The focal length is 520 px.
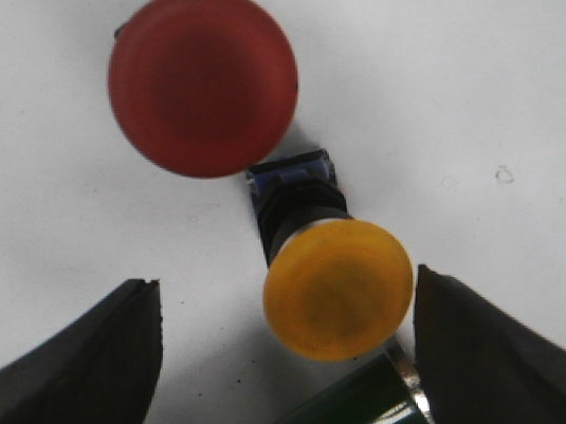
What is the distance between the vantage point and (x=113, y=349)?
0.305 ft

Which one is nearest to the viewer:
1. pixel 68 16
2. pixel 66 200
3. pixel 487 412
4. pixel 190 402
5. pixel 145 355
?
pixel 487 412

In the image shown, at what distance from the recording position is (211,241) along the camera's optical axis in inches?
7.82

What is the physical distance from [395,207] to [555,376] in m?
0.13

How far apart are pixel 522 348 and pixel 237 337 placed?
0.15 metres

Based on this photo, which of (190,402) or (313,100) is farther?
(190,402)

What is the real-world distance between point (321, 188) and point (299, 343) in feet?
0.17

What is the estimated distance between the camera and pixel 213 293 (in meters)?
0.21

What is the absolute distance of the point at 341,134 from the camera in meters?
0.19

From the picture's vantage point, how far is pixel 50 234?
0.19 metres

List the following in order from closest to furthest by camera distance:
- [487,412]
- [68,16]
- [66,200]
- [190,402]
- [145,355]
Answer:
[487,412] → [145,355] → [68,16] → [66,200] → [190,402]

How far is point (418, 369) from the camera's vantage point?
0.12 m

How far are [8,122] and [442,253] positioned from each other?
0.17 meters

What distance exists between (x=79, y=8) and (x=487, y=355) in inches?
5.95

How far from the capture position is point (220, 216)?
196mm

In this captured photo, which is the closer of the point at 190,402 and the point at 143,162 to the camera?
the point at 143,162

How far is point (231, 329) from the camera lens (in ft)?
0.70

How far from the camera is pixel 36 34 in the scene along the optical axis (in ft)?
0.54

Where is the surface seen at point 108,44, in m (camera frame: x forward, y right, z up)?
(0.168, -0.057, 0.054)

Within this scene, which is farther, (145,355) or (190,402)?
(190,402)

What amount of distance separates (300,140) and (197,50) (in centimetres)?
9.3

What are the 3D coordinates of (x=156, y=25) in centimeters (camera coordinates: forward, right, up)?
(9.8, -2.4, 3.6)

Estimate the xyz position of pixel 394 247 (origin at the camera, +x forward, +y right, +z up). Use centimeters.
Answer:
(12.7, 2.7, -0.9)
